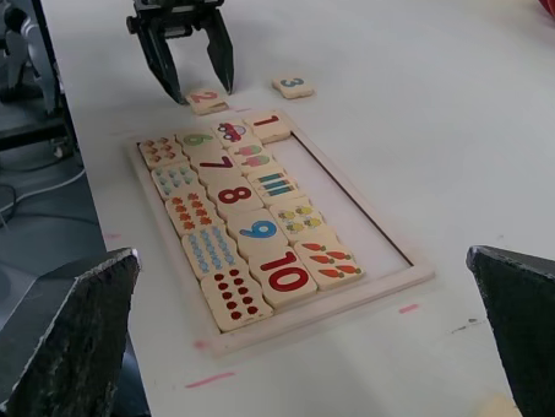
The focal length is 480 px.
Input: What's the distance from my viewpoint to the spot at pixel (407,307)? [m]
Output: 0.244 m.
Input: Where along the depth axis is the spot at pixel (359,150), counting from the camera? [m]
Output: 0.352 m.
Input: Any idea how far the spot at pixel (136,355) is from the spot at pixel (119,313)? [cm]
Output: 14.3 cm.
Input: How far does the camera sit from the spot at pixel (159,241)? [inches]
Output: 10.8 in.
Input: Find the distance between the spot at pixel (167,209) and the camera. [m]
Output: 0.293 m.
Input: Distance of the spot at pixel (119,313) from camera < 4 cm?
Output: No.
